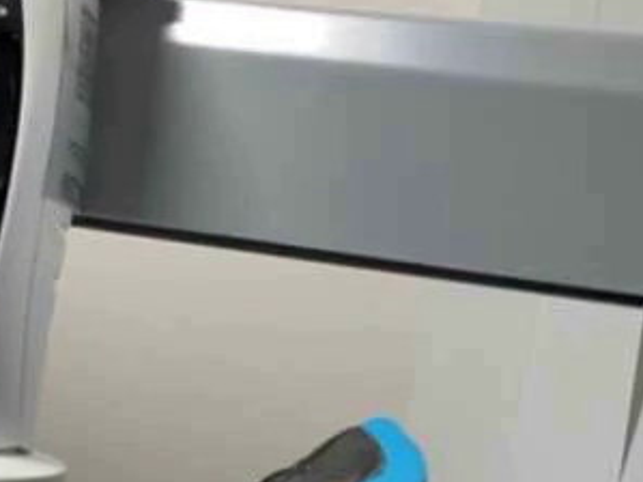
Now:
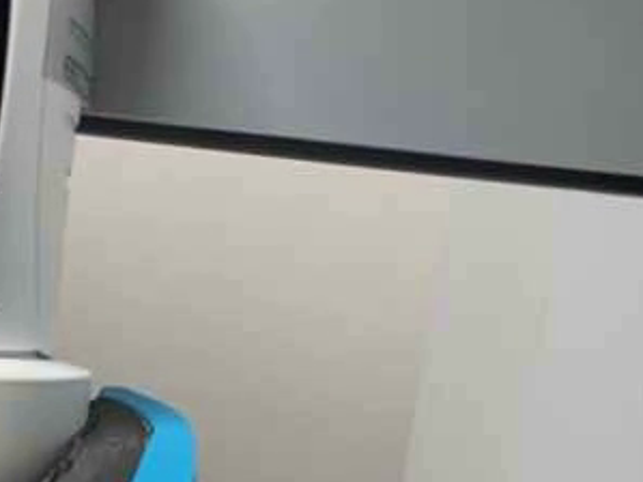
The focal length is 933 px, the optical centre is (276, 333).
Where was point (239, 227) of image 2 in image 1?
[227, 273]
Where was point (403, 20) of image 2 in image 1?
[383, 135]
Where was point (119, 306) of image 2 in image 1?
[106, 349]
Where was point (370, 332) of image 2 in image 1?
[355, 379]
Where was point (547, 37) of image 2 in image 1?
[517, 155]
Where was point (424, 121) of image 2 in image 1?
[403, 229]
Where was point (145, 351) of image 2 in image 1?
[130, 395]
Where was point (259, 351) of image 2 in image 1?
[244, 396]
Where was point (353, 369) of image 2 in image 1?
[337, 415]
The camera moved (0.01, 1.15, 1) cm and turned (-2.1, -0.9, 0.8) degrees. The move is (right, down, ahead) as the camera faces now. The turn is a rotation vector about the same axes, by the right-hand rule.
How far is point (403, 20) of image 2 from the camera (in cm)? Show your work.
Same point in image 1: (383, 135)
Lens distortion: small
With the camera's turn undone = (383, 135) rotated by (2.1, 0.9, -0.8) degrees = (396, 97)
Parallax in y = 97 - 20 = 77 px
Pixels from centre = 97 - 333 = -236 px
Depth = (focal length * move down - pixels from centre * move ahead) / parallax = (933 * 1.15 - (-236) * 1) / 77 = (1072.95 - (-236)) / 77 = 1308.95 / 77 = 17.0 cm
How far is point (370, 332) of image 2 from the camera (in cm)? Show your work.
Same point in image 1: (355, 379)
Lens distortion: small
With the camera's turn undone = (355, 379) rotated by (2.1, 0.9, -0.8) degrees = (370, 344)
Parallax in y = 344 - 332 = 12 px
Pixels from centre = 344 - 333 = 11 px
Depth = (focal length * move down - pixels from centre * move ahead) / parallax = (933 * 1.15 - 11 * 1) / 12 = (1072.95 - 11) / 12 = 1061.95 / 12 = 88.5 cm
